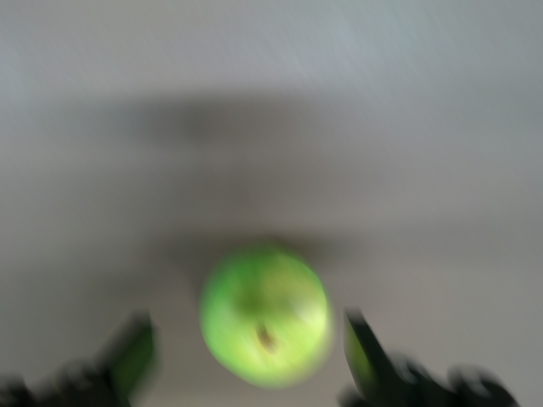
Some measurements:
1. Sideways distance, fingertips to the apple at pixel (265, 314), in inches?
right by 0.3 in
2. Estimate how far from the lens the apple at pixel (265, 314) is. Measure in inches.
7.2 in
